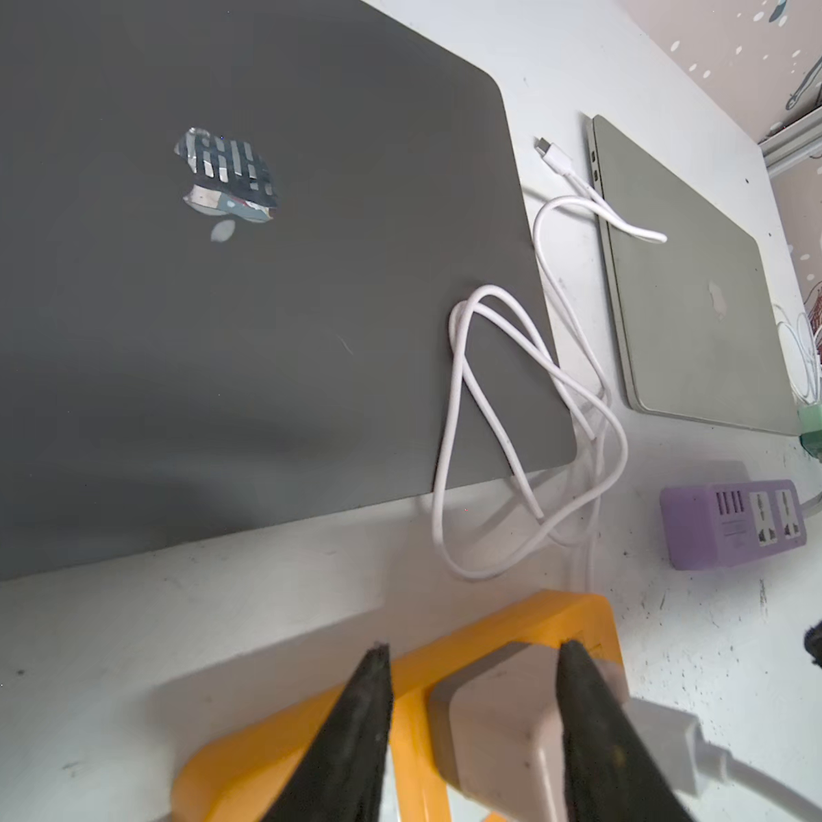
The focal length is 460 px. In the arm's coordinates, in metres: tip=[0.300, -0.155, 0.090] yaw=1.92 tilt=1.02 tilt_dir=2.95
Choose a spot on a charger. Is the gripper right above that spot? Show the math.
Charger: at (499, 718)
Where the gripper would land: (321, 634)
Offset right in the picture ≈ 0.025 m
Offset up in the picture ≈ -0.016 m
Picture right, in the arm's axes = (cos(yaw), sin(yaw)) = (cos(1.92), sin(1.92)) = (-0.342, 0.940)
Picture up, in the arm's axes = (-sin(yaw), cos(yaw)) = (-0.940, -0.342)
Move = offset right × picture right + offset up × picture up = 0.025 × (-0.342, 0.940) + (-0.016) × (-0.940, -0.342) = (0.006, 0.029) m
Goal = tip + move = (0.300, -0.155) + (0.006, 0.029) = (0.306, -0.126) m
Distance to move = √(0.006² + 0.029²) = 0.030 m
Lined up (within 0.02 m)? 0.030 ≥ 0.02, so no
